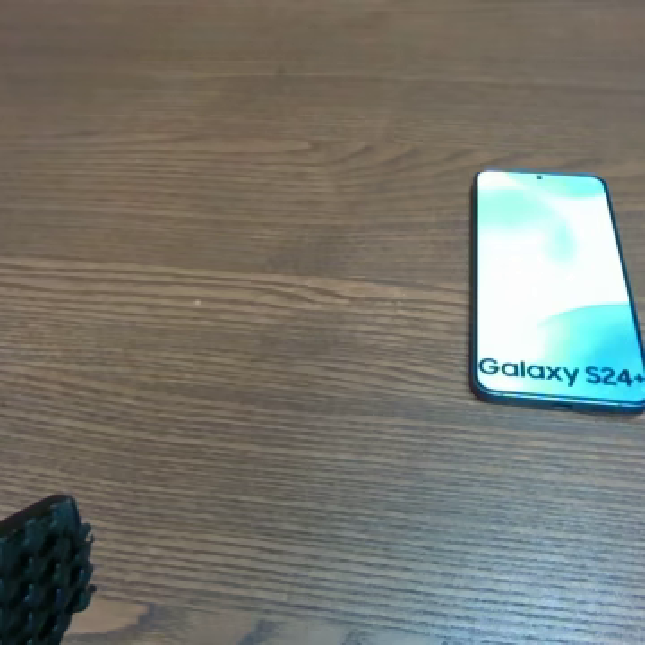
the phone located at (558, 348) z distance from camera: 0.256 metres.
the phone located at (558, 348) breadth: 0.074 metres.
